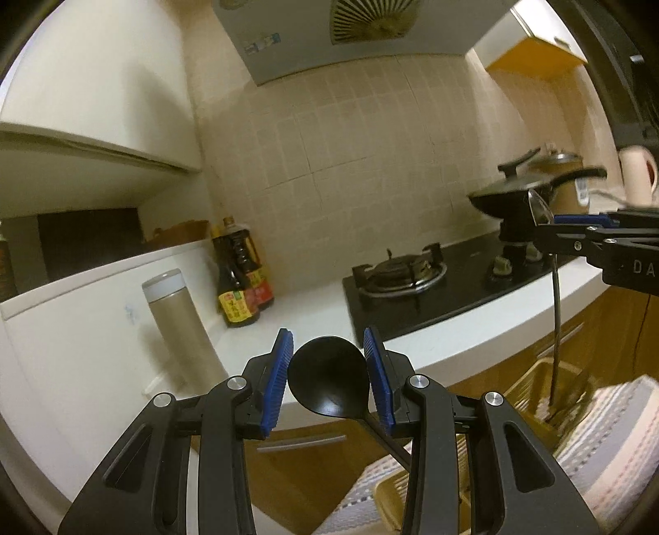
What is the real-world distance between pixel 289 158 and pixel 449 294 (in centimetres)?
65.3

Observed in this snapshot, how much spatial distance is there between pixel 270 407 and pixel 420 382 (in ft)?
0.172

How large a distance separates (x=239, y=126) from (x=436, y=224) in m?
0.781

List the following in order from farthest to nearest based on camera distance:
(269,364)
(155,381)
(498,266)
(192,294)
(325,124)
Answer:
(325,124) → (192,294) → (498,266) → (155,381) → (269,364)

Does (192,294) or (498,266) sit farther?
(192,294)

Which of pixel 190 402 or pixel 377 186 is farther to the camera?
pixel 377 186

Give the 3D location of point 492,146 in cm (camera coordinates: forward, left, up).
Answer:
(76.5, -65.1, 50.5)

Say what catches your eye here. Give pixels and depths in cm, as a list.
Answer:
- matte black spoon (328, 377): 11.1 cm

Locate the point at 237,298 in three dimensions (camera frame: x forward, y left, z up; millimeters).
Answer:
(606, 230, -63)

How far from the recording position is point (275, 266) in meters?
0.856

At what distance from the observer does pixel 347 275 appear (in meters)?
0.855

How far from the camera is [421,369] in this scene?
0.918 ft

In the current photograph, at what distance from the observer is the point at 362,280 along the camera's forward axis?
59.8 centimetres

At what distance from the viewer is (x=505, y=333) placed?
0.897 feet

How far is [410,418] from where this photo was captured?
0.221 feet

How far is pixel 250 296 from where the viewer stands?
2.085ft

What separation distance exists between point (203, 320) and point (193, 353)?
0.837ft

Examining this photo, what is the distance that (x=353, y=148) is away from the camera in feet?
2.546
